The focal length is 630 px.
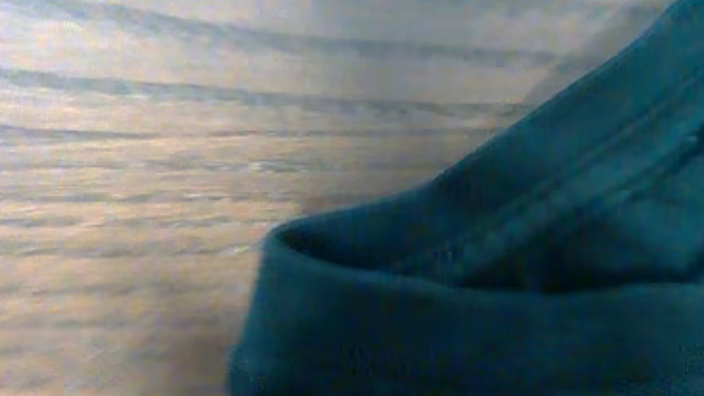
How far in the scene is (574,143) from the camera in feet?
0.39

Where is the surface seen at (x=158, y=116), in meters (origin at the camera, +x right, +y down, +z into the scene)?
(-0.039, -0.016, 0.127)

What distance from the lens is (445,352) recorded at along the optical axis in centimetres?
10.5

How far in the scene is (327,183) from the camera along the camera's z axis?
11.9 cm

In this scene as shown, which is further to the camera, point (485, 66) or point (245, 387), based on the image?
point (485, 66)

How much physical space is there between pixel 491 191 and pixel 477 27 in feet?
0.12

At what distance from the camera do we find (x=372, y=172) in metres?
0.12

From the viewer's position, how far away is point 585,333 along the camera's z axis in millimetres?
106

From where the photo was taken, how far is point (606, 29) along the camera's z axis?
127 millimetres

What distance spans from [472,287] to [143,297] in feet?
0.20

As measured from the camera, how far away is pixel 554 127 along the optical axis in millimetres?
119

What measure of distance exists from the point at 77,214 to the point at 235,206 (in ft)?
0.10

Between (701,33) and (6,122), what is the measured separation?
140 millimetres

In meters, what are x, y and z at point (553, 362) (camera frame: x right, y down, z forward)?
(0.034, 0.028, 0.104)

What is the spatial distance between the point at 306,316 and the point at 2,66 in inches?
3.35

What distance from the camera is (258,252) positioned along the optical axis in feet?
0.38

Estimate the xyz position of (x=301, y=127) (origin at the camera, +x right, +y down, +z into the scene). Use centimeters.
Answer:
(-1.0, -1.4, 12.4)

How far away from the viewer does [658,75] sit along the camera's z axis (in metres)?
0.12

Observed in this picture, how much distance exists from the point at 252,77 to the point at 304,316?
51 millimetres
